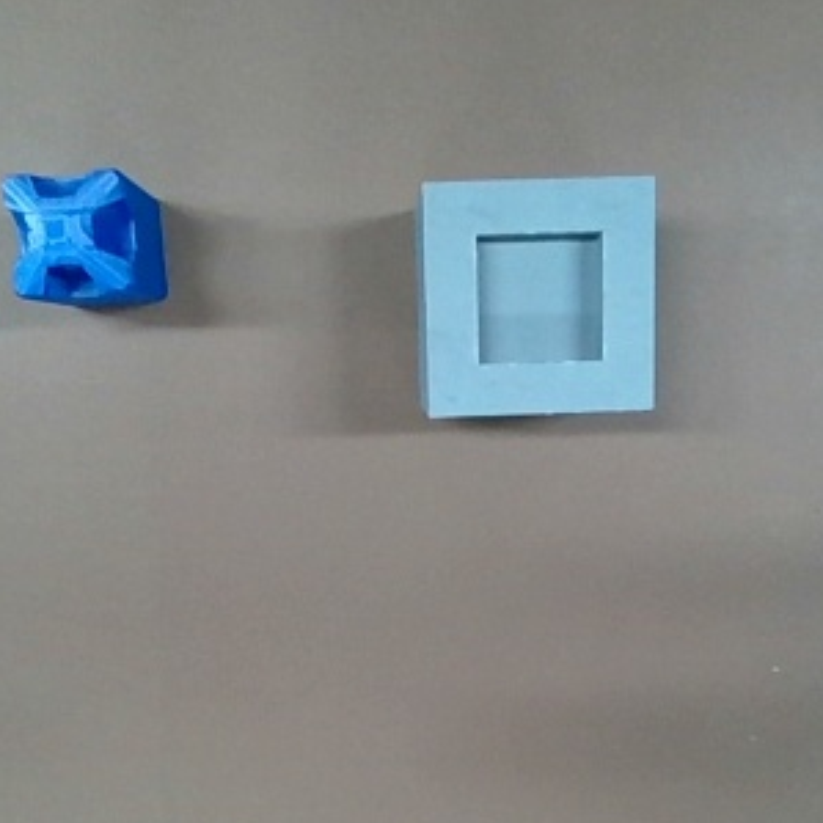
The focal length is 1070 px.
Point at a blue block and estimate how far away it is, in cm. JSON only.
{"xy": [89, 229], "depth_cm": 39.6}
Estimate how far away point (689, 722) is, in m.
0.531
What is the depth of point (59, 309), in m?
0.482
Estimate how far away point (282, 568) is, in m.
0.508
